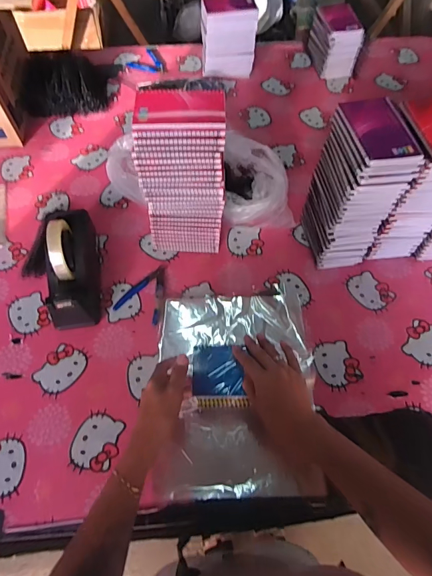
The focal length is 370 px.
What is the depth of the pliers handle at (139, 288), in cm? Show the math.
Edges: (113, 310), (164, 273)
Real size ≈ 12.0 cm
Apparent size = √((164 - 113)² + (310 - 273)²) = 63 px
Distance from the camera = focal length × real size / apparent size = 370 × 12.0 / 63 = 70.5 cm
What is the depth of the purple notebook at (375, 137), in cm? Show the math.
Edges: (340, 104), (421, 162)
Real size ≈ 14.8 cm
Apparent size = √((421 - 340)² + (162 - 104)²) = 100 px
Distance from the camera = focal length × real size / apparent size = 370 × 14.8 / 100 = 54.8 cm
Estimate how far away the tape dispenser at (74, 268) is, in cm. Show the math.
Edges: (71, 210), (77, 327)
Real size ≈ 21.3 cm
Apparent size = √((77 - 71)² + (327 - 210)²) = 117 px
Distance from the camera = focal length × real size / apparent size = 370 × 21.3 / 117 = 67.4 cm
